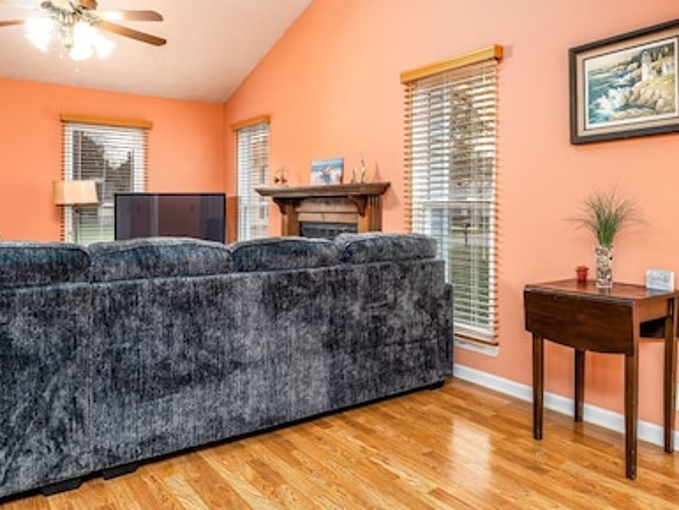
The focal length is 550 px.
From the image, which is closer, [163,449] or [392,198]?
[163,449]

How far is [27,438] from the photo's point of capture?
224 centimetres

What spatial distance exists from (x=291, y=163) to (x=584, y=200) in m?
3.39

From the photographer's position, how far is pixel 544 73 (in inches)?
116

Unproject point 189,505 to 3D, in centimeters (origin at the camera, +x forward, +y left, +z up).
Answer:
(219, 54, -91)

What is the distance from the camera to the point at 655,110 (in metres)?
2.40

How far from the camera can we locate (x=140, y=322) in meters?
2.41

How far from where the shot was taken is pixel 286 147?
570 centimetres

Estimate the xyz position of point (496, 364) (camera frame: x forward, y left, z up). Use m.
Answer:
(3.37, -0.98, -0.67)

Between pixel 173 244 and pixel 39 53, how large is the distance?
4.05 meters

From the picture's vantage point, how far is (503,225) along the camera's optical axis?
3292 mm

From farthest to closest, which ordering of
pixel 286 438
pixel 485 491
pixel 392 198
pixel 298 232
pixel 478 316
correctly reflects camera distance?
1. pixel 298 232
2. pixel 392 198
3. pixel 478 316
4. pixel 286 438
5. pixel 485 491

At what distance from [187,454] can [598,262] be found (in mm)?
2092

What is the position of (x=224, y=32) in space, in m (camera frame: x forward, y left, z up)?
(5.51, 1.13, 2.23)

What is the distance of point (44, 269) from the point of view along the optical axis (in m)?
2.25

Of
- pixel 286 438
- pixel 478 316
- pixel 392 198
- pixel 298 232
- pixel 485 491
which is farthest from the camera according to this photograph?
pixel 298 232

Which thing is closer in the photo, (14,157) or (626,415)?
(626,415)

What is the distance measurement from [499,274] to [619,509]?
157 centimetres

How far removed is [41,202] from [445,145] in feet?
14.5

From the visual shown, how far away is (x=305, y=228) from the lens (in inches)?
207

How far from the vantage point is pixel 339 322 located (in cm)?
292

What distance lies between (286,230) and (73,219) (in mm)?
2436

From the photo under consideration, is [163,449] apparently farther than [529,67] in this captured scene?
No
